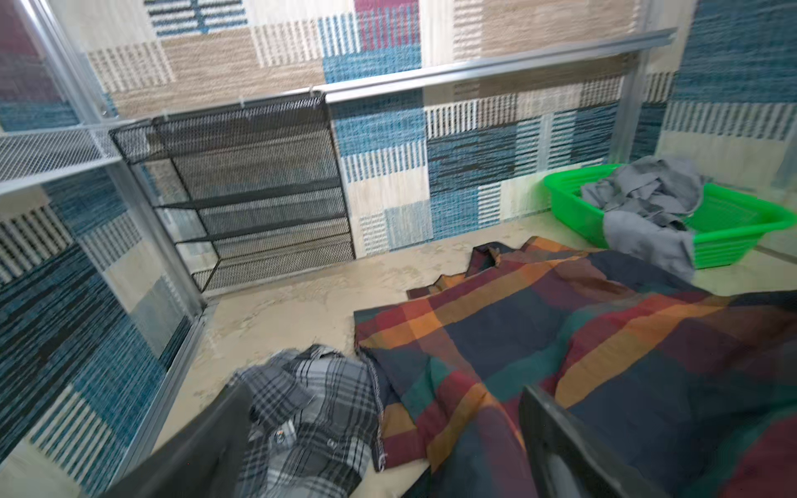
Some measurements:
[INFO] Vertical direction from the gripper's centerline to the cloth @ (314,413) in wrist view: Down
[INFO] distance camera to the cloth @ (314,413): 36.0 cm
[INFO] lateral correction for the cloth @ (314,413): Left by 8.5 cm
